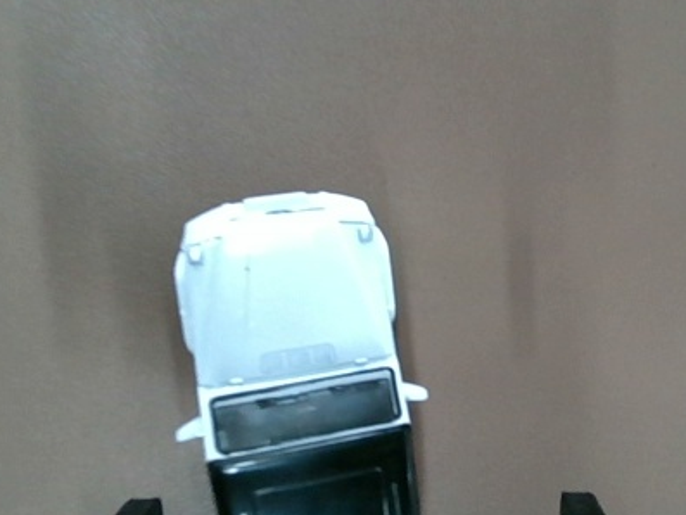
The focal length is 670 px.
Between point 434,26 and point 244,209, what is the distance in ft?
0.241

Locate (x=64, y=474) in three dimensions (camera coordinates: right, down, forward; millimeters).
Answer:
(-74, 58, 185)

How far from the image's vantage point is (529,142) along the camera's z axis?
7.50 inches

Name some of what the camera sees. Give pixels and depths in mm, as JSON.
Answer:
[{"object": "white jeep toy", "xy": [304, 403], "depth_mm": 146}]

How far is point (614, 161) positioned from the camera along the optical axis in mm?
194

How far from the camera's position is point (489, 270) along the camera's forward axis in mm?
193

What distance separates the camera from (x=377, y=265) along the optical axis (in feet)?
0.534

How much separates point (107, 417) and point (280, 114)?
0.305ft

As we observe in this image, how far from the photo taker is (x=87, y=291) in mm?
180

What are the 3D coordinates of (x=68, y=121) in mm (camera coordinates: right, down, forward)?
(-69, -34, 175)

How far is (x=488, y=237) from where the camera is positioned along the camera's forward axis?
0.630 ft

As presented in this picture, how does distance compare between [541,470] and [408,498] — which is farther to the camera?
[541,470]

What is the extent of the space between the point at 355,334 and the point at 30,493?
0.101m

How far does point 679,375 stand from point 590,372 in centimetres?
3.2

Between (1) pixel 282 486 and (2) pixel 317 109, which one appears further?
(2) pixel 317 109

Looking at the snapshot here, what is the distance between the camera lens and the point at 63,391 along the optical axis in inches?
7.19

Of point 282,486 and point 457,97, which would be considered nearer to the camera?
point 282,486

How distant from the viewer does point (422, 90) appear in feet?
0.606
